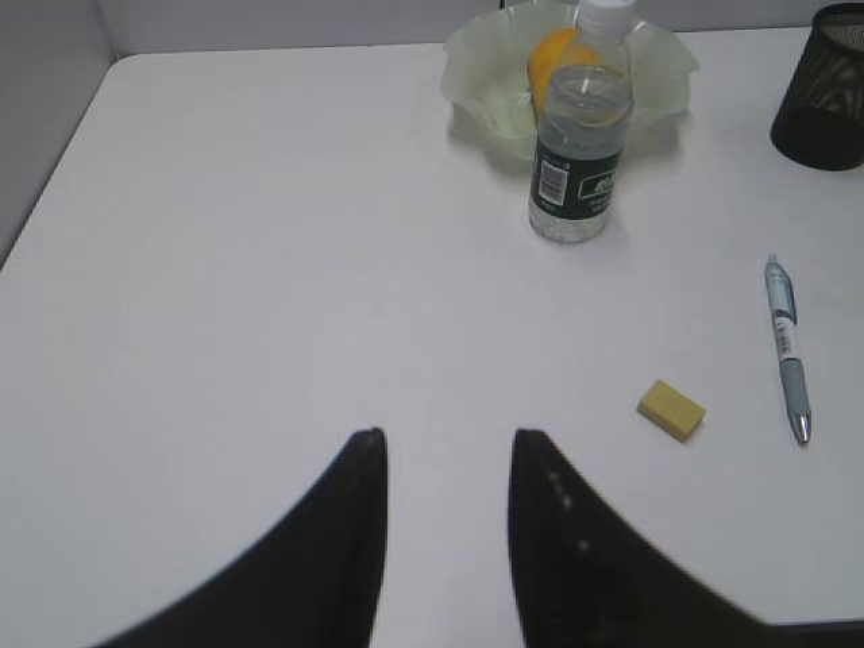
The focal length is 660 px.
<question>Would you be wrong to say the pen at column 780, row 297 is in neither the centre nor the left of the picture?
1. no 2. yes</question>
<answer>1</answer>
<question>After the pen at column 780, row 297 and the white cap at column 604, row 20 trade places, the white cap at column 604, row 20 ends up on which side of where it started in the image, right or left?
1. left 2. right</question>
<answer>2</answer>
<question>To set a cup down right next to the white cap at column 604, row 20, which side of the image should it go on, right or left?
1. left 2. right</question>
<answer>2</answer>
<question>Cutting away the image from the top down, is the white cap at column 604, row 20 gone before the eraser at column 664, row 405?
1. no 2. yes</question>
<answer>2</answer>
